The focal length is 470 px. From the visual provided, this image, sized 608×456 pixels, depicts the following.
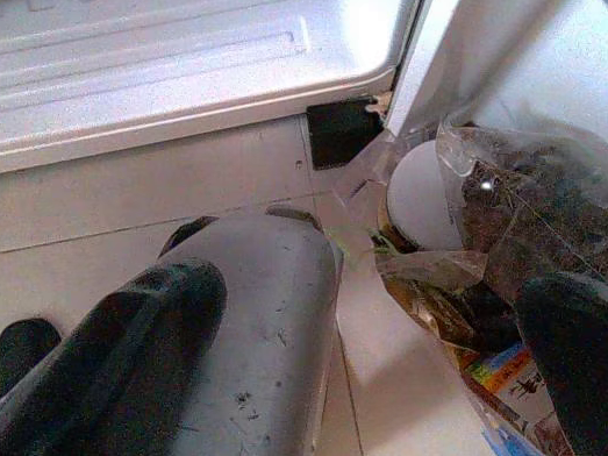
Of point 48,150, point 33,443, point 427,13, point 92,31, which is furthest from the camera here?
point 48,150

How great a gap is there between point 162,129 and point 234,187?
0.09 metres

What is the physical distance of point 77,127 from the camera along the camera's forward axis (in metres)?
0.48

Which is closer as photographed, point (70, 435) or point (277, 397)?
point (70, 435)

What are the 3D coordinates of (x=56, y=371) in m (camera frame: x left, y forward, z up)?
(0.032, 0.063, -0.019)

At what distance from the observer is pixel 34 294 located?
1.838 feet

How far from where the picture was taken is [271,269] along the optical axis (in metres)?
0.14

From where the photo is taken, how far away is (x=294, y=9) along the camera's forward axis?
1.303 ft

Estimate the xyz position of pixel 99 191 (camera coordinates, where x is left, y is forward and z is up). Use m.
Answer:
(0.222, 0.525, 0.040)

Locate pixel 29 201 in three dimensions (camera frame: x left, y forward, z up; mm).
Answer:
(302, 537, 29)

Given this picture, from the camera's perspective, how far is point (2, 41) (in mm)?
410

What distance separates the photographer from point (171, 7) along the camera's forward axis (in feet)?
1.30

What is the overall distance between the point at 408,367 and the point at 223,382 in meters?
0.46

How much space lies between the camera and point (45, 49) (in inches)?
16.02

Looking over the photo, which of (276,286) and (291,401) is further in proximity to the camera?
(276,286)

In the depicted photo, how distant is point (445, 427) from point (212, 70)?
0.45 m

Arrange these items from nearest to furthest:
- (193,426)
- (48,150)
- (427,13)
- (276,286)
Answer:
(193,426)
(276,286)
(427,13)
(48,150)

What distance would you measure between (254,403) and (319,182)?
0.41 m

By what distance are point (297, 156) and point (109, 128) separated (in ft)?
0.61

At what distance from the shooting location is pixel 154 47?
1.320ft

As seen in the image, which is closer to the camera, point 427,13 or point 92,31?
point 427,13

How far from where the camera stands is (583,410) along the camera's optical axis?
0.08 m

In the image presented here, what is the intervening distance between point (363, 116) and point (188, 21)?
0.575ft
